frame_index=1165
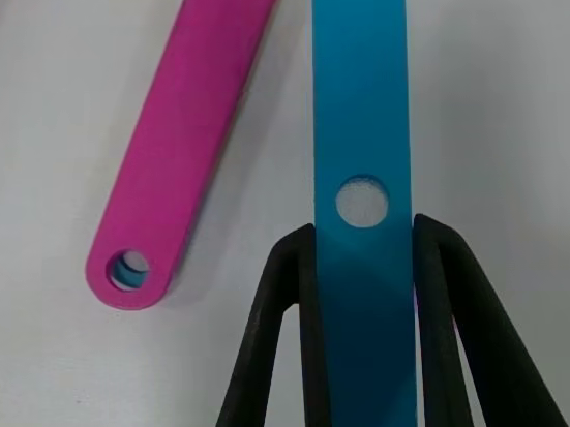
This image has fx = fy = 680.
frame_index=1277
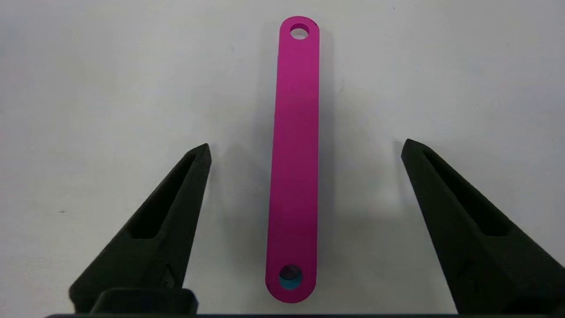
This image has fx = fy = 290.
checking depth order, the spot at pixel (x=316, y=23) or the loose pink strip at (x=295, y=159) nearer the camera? The loose pink strip at (x=295, y=159)
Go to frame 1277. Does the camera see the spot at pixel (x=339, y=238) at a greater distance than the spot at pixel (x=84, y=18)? No
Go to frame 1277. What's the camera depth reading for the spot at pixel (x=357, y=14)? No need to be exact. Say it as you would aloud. Sixteen centimetres
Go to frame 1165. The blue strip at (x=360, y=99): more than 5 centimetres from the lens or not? Yes
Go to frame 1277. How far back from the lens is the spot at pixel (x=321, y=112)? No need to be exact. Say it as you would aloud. Fourteen centimetres
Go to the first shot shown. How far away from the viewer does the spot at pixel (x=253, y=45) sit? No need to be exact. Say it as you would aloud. Sixteen centimetres
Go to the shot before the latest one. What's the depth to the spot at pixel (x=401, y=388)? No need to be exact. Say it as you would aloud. Twelve centimetres
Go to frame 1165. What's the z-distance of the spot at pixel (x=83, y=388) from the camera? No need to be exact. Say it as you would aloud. Sixteen centimetres
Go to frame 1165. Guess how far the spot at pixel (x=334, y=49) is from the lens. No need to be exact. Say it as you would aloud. Thirteen centimetres
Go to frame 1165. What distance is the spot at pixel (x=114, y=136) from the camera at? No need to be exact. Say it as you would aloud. Seventeen centimetres
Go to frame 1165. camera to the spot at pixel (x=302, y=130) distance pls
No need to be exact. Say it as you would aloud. Seventeen centimetres
